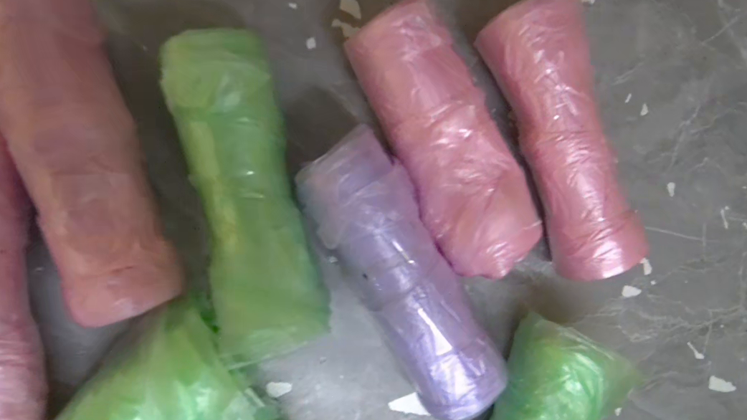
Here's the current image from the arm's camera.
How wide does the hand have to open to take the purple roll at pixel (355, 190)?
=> around 33 millimetres
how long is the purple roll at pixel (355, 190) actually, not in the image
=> around 106 millimetres
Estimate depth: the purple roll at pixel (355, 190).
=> around 165 millimetres
